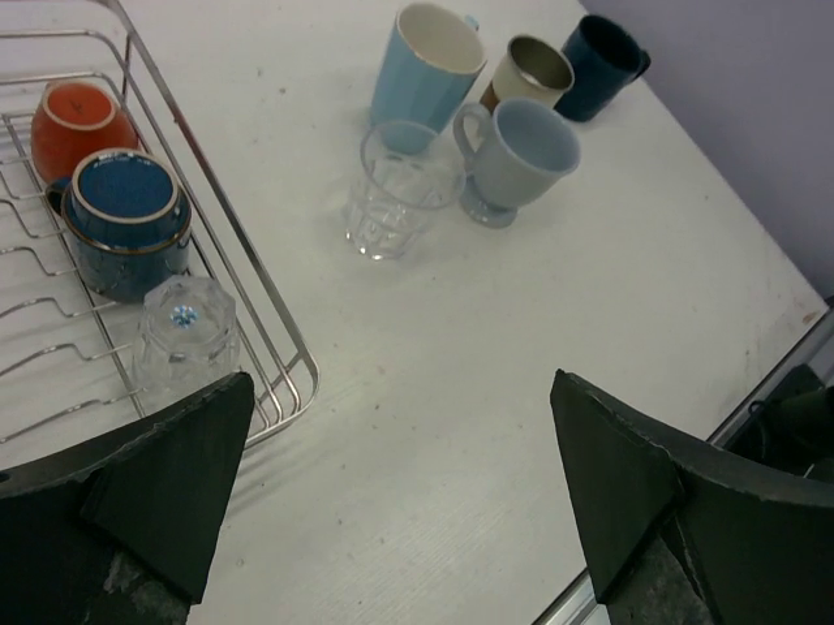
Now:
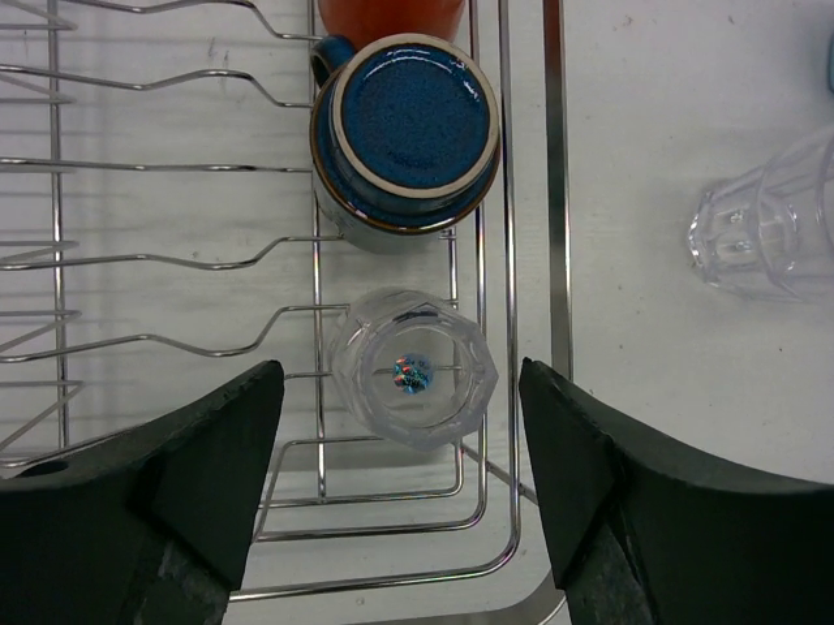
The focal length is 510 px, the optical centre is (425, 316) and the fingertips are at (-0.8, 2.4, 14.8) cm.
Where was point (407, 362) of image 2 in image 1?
[176, 309]
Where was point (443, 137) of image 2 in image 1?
[147, 191]
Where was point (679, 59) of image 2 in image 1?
[294, 151]
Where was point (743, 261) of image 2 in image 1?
[376, 233]
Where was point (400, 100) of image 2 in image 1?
[114, 180]
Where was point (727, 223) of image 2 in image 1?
[361, 220]
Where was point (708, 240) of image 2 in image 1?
[360, 236]
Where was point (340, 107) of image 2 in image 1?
[79, 191]
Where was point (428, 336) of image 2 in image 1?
[182, 290]
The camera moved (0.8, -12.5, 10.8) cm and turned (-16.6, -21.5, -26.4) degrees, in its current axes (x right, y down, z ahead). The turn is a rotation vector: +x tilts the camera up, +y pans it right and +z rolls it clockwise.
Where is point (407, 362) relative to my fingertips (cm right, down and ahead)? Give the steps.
In image 1: (176, 309)
Lens distortion: small
Corrected for the turn = (176, 309) rotated by (16.6, 21.5, 26.4) degrees = (431, 101)
Shift in y = 101 - 362 = -261 px
Pixels from centre = 101 - 316 = -215 px
Depth = (focal length * move down - pixels from centre * move ahead) / shift = (510 * (-12.5) - (-215) * 10.8) / (-261) = (-6375 - (-2322)) / (-261) = -4053 / (-261) = 15.5 cm
Right of the camera = (x - centre x) * depth / focal length = (407 - 425) * 15.5 / 510 = -0.5 cm
Down from the camera = (y - centre y) * depth / focal length = (362 - 316) * 15.5 / 510 = 1.4 cm
From the fingertips = (right, down, depth) - fingertips = (-0.5, 1.4, 15.5) - (-0.8, 2.4, 14.8) = (0.3, -1.0, 0.7) cm
Between the fingers? maybe
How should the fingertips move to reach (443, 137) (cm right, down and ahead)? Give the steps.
In image 1: (147, 191)
Lens distortion: small
Corrected for the turn = (147, 191) rotated by (16.6, 21.5, 26.4) degrees = (453, -33)
Shift in y = -33 - 137 = -170 px
Pixels from centre = -33 - 316 = -349 px
Depth = (focal length * move down - pixels from centre * move ahead) / shift = (510 * (-12.5) - (-349) * 10.8) / (-170) = (-6375 - (-3769.2)) / (-170) = -2605.8 / (-170) = 15.3 cm
Right of the camera = (x - centre x) * depth / focal length = (443 - 425) * 15.3 / 510 = 0.5 cm
Down from the camera = (y - centre y) * depth / focal length = (137 - 316) * 15.3 / 510 = -5.4 cm
From the fingertips = (right, down, depth) - fingertips = (0.5, -5.4, 15.3) - (-0.8, 2.4, 14.8) = (1.3, -7.8, 0.5) cm
Between the fingers? no
